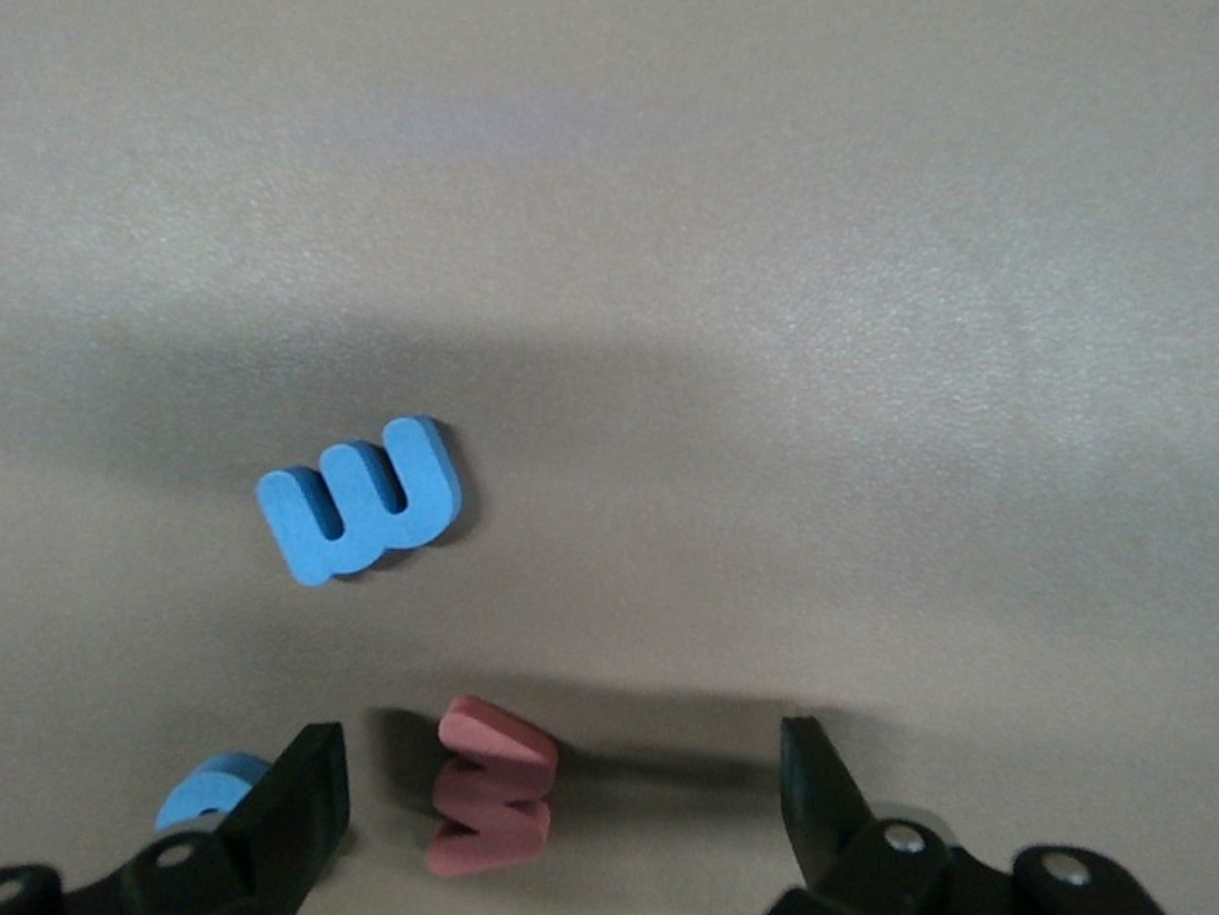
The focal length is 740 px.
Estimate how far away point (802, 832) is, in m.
0.13
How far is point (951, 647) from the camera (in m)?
0.15
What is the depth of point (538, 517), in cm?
14.8
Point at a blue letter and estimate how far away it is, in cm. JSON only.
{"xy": [364, 500], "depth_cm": 14.1}
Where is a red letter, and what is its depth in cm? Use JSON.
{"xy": [492, 786], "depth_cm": 14.8}
